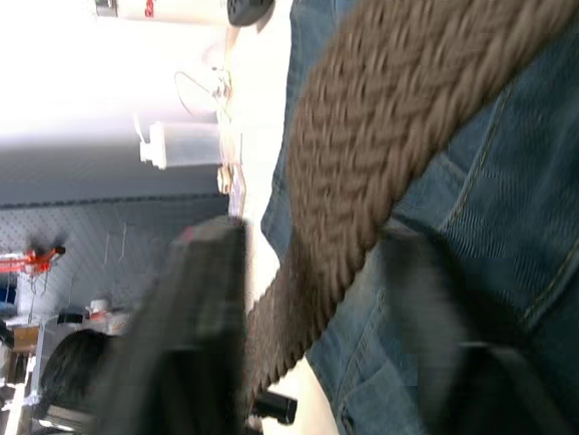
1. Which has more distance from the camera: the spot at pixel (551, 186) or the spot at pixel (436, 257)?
spot at pixel (551, 186)
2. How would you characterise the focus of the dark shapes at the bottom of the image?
They are heavily blurred.
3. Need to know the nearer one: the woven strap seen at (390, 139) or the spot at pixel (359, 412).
woven strap seen at (390, 139)
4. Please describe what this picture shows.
A brown woven strap is seen close up over dark blue denim fabric on a light surface, with dark blurred shapes in the foreground and a cluttered workspace in the background.
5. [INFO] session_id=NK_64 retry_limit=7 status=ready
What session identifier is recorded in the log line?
The recorded session identifier is NK_64.
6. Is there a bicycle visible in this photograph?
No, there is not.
